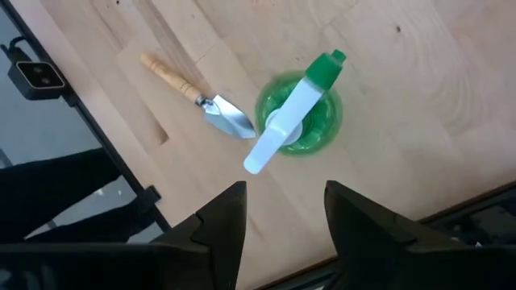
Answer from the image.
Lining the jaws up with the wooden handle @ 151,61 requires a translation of 15.0 cm to the left and 4.1 cm up.
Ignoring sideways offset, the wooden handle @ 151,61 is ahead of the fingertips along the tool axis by 25.4 cm.
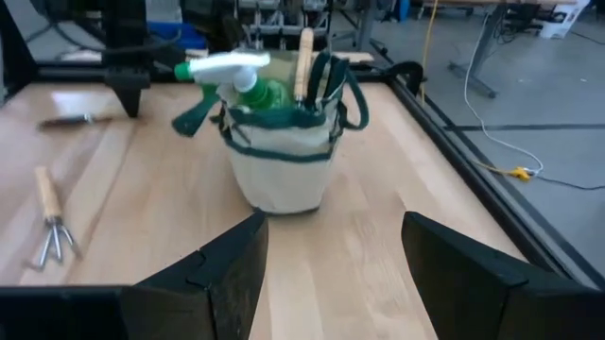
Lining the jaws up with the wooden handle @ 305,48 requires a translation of 0.9 cm to the left and 6.7 cm up.
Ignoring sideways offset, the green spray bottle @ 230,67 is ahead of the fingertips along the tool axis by 22.8 cm.
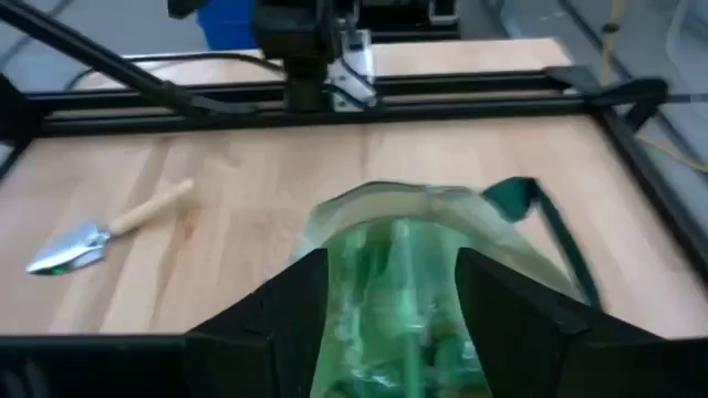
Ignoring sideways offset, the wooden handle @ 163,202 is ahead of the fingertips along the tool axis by 25.1 cm.
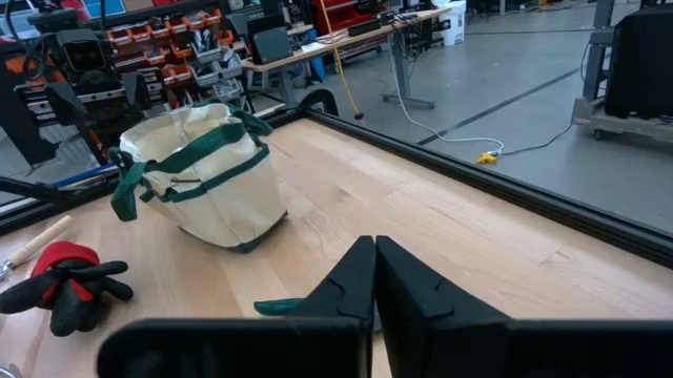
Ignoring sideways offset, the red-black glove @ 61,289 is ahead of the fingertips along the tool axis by 18.9 cm.
